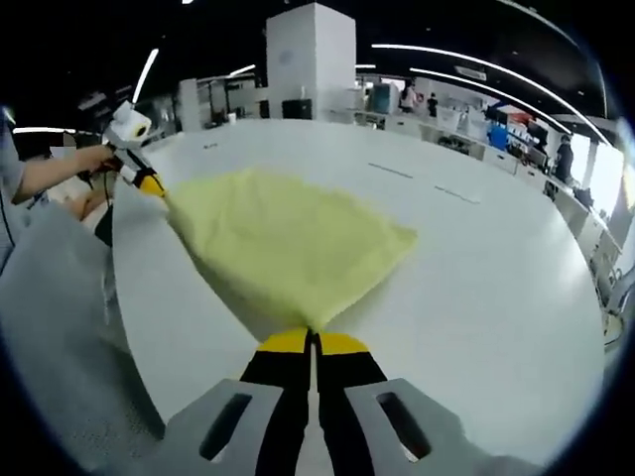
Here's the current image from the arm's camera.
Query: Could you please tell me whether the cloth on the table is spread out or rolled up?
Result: Spread out
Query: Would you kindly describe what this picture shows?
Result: A gripper with yellow tips is at the corner of a yellow-green cloth on a white table, while a person at the left holds a similar gripper at another part of the cloth, in a large indoor workspace.
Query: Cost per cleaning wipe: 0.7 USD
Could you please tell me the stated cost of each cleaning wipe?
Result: 0.7 USD
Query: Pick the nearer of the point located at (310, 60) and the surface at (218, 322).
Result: The surface at (218, 322)
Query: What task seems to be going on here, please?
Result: Handling or folding a cloth with two grippers
